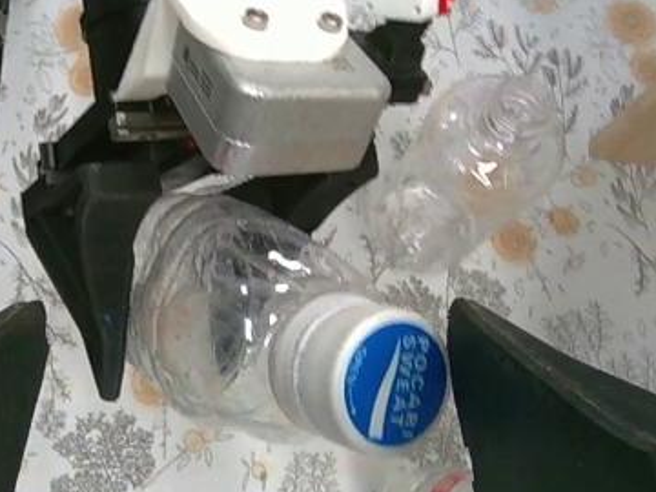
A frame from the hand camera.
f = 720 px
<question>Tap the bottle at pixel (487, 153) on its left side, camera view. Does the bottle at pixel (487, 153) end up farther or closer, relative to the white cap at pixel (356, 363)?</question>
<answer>farther</answer>
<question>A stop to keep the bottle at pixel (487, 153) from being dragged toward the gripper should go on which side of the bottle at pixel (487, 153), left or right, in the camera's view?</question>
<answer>left</answer>
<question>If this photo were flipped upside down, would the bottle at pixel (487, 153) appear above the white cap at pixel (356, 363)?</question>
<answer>no</answer>
